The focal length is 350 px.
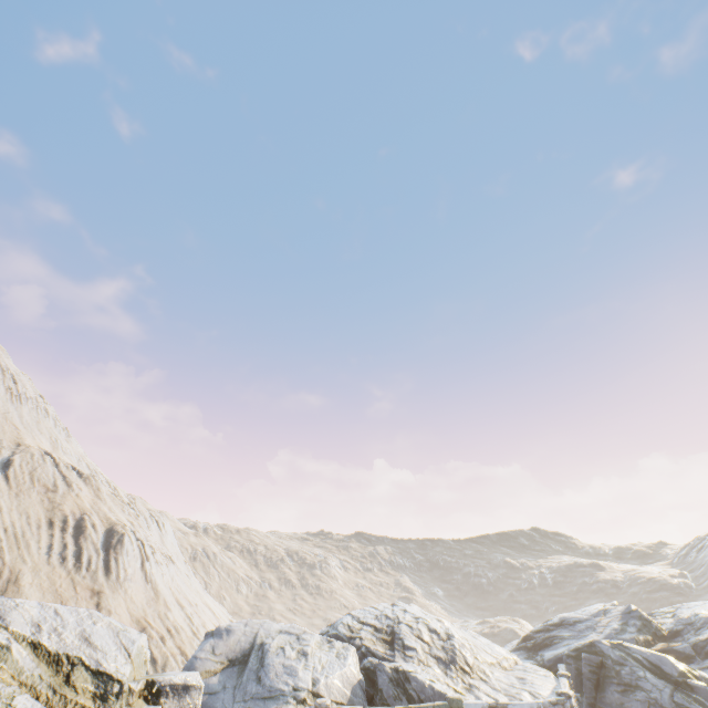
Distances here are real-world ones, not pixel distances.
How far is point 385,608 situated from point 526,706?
15.1 metres

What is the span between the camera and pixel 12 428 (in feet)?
160

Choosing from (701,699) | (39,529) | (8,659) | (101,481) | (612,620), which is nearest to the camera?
(8,659)

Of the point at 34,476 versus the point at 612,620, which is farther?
the point at 34,476

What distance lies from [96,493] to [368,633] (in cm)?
4115

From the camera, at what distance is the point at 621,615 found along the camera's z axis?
30156 millimetres

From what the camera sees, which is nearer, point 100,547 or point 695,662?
point 695,662

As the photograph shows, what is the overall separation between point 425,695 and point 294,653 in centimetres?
719

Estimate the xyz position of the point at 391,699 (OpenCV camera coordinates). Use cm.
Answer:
(192, 1794, 1838)

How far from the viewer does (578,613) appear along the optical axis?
34.1 metres

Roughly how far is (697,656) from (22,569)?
2141 inches

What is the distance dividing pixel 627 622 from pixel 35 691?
3939 centimetres

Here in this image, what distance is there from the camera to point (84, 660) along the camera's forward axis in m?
13.9

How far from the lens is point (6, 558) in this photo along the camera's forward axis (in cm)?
2959

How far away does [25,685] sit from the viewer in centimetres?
1232

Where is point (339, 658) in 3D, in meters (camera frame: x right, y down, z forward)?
(-0.85, 17.27, 20.06)

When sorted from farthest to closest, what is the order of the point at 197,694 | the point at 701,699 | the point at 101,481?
the point at 101,481 > the point at 701,699 > the point at 197,694

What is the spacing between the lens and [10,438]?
151 feet

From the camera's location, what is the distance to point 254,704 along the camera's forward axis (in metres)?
16.4

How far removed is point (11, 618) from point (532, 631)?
4120 cm

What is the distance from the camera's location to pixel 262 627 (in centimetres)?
2267

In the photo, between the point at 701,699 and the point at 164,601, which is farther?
the point at 164,601

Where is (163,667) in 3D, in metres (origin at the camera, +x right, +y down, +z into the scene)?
(-15.41, 25.33, 28.59)
